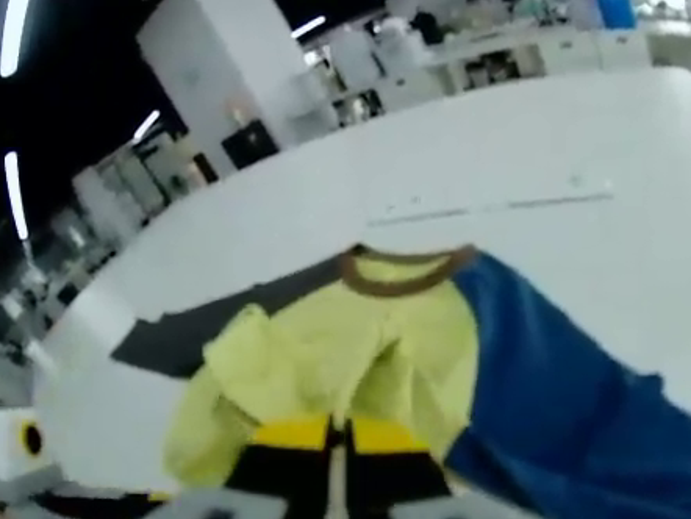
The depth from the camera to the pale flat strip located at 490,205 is 330 millimeters.
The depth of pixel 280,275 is 413 millimeters.
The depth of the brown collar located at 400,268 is 310 millimeters.
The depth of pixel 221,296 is 442 millimeters.
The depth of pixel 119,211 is 4646 millimeters.
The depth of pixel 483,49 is 1794 millimeters.
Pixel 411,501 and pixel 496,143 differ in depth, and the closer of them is pixel 411,501.
